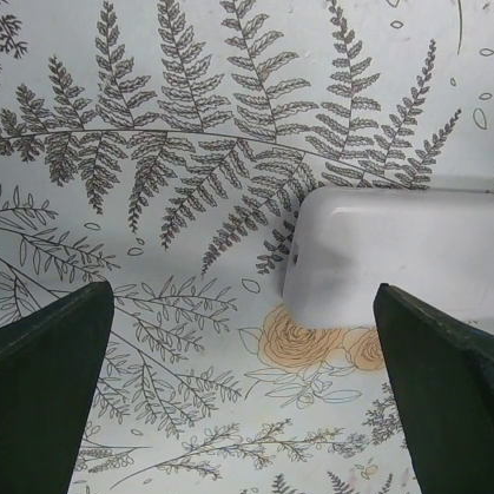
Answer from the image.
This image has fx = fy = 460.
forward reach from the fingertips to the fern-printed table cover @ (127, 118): 0.036 meters
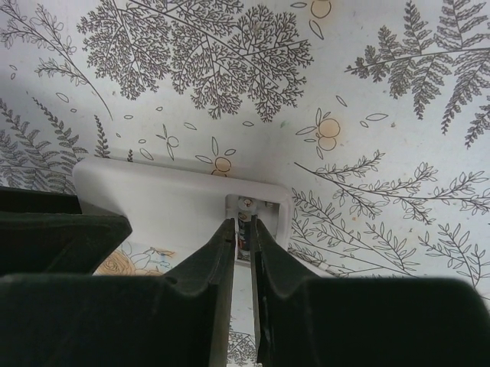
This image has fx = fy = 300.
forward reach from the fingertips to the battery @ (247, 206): 0.015 meters
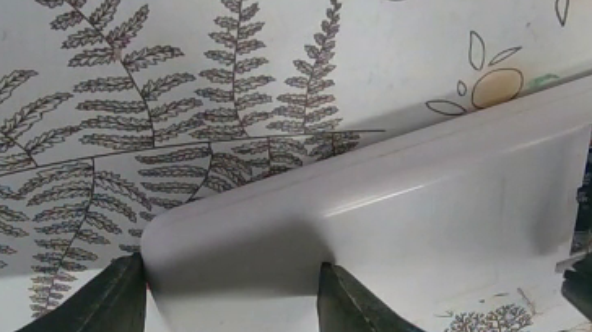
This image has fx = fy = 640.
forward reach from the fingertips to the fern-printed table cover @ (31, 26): 0.015 meters
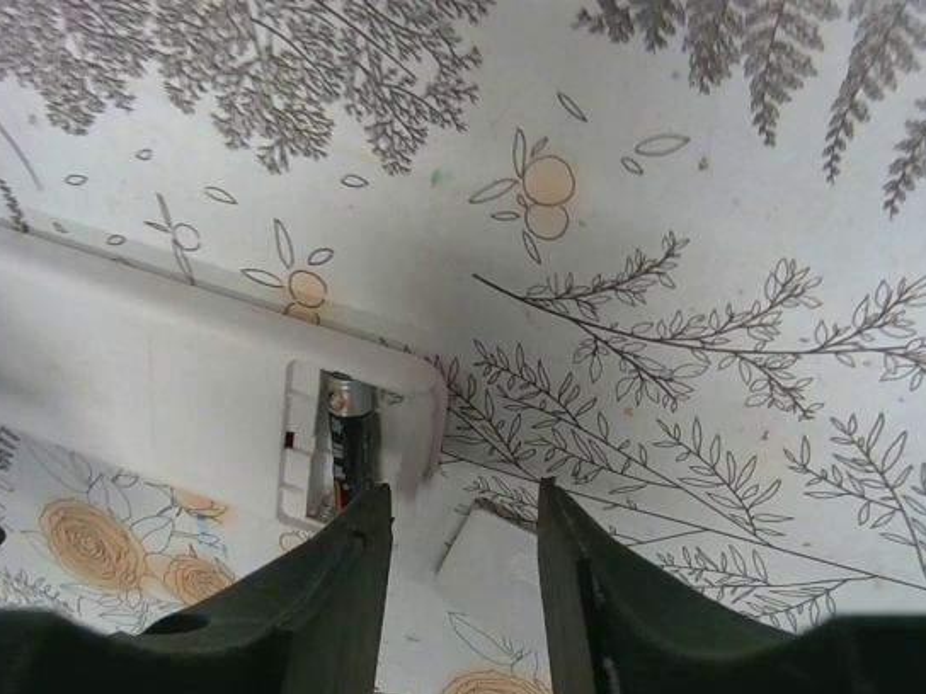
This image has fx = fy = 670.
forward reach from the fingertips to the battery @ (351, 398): 0.019 meters
